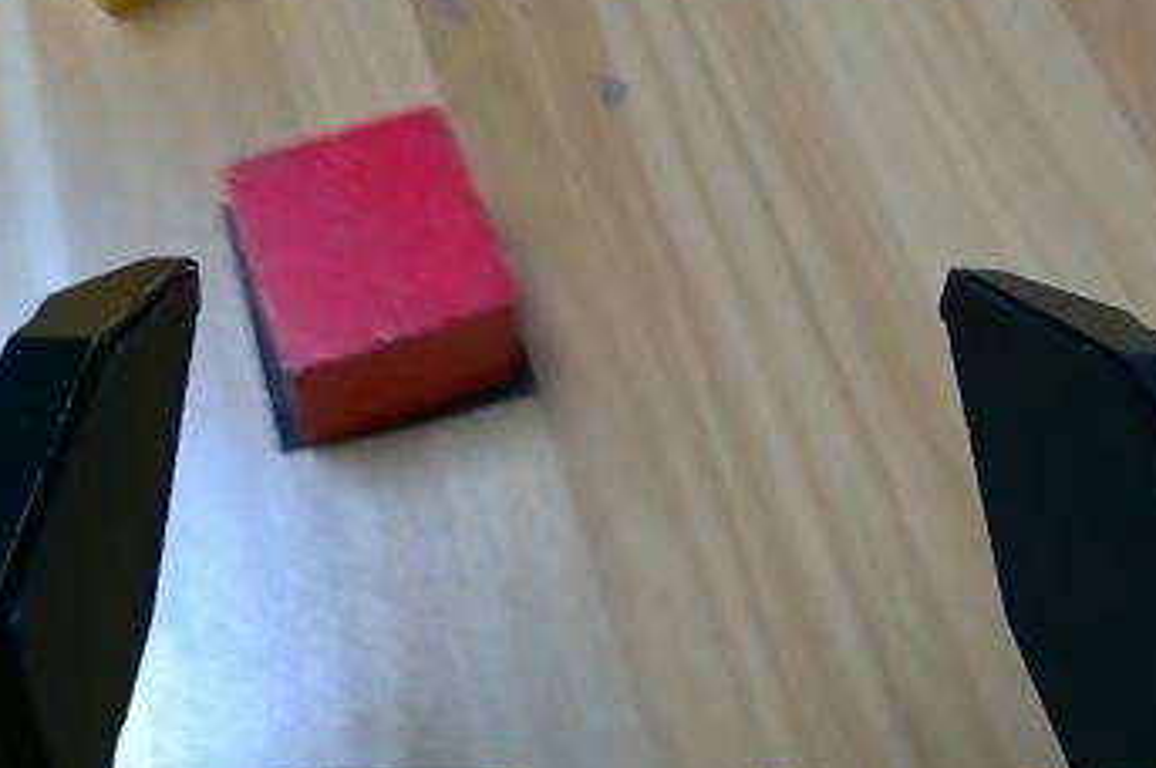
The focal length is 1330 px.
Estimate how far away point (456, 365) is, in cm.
23.3
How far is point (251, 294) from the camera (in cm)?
25.7
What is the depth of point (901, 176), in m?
0.272
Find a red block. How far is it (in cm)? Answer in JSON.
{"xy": [385, 288], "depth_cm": 21.7}
